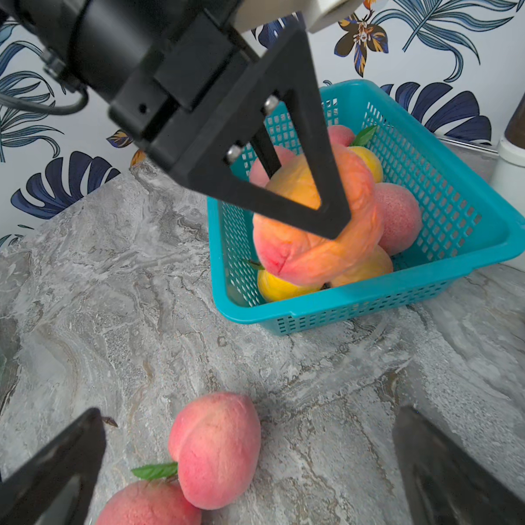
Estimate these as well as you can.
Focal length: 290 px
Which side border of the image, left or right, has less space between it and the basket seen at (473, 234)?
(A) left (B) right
B
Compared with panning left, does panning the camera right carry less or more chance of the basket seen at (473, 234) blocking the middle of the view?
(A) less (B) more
B
